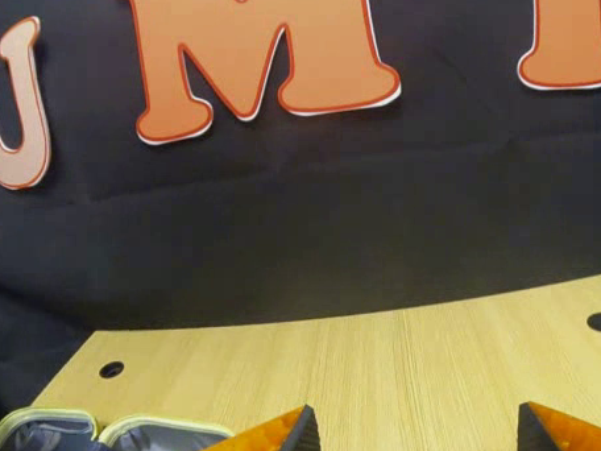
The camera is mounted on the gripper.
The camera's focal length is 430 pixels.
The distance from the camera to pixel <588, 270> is 59 cm.
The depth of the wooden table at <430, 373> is 50 cm.
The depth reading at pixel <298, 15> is 44 cm.
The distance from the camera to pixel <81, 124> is 56 cm.
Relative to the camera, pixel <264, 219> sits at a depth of 60 cm.
